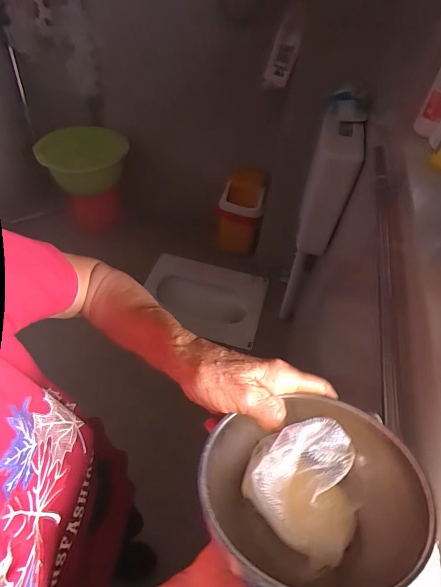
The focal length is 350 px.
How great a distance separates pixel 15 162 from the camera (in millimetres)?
1824

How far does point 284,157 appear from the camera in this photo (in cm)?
167.5

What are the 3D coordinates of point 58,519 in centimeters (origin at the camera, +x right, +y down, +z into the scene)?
(-14.6, 20.4, 31.8)

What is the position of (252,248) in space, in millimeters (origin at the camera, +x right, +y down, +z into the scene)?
(174, -241, 1894)

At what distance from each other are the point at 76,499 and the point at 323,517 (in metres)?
0.255

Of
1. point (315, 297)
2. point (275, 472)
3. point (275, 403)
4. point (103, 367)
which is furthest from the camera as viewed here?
point (315, 297)

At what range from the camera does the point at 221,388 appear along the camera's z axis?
0.252 meters

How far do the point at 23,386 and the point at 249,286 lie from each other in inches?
62.46

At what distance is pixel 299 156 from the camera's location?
5.389 feet

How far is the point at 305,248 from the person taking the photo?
3.860 ft

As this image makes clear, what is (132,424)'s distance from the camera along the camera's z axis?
65.1 cm

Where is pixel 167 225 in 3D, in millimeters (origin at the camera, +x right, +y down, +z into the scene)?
(-313, -404, 2085)

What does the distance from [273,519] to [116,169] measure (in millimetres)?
1636

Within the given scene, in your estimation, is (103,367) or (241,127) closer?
(103,367)

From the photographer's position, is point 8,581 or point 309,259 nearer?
point 8,581

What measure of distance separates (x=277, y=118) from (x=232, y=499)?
5.333ft

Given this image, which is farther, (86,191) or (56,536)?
(86,191)

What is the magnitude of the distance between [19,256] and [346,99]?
1078 millimetres

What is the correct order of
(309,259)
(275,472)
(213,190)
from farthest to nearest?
1. (213,190)
2. (309,259)
3. (275,472)

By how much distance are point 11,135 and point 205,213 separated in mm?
1038

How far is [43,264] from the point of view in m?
0.330

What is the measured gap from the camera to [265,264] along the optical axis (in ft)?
6.363

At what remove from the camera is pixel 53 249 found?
34.7cm
